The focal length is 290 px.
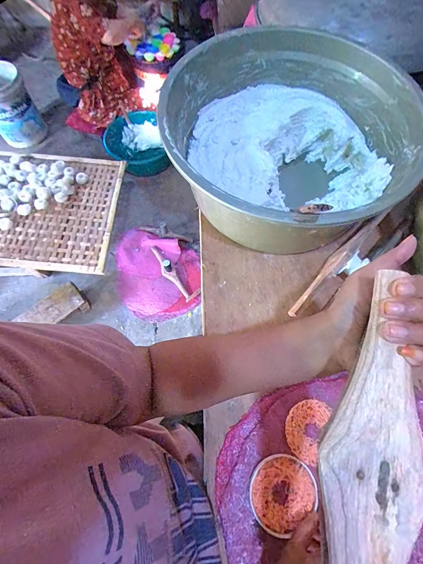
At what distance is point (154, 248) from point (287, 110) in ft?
3.902

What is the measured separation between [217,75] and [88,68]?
1639 mm

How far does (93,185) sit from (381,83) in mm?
1262

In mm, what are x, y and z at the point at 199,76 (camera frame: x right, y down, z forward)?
(-20, -373, 536)

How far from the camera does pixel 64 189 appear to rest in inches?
52.79

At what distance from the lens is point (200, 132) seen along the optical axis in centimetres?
56.4

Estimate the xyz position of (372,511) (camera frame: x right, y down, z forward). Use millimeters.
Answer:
(102, 145, 181)

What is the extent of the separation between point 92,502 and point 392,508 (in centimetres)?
19.5

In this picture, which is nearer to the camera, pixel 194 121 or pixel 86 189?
pixel 194 121

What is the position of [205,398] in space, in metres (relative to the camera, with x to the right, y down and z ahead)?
(-0.006, 0.127, 0.323)

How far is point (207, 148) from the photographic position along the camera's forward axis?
1.779 feet

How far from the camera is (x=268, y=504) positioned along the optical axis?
1.227ft

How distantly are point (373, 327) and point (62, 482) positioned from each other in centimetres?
23.8

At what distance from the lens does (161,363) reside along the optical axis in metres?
0.329

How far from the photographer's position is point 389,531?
176 mm

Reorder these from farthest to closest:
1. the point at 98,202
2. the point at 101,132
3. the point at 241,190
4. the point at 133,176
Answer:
the point at 101,132 > the point at 133,176 > the point at 98,202 > the point at 241,190

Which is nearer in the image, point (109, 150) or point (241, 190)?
point (241, 190)

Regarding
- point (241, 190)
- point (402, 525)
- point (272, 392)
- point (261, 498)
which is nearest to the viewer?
point (402, 525)

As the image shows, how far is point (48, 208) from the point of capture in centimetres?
129.7

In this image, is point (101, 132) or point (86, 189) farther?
point (101, 132)

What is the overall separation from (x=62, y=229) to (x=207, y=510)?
1.235m

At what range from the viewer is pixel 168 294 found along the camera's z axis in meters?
1.539

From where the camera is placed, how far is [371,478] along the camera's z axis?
7.34 inches
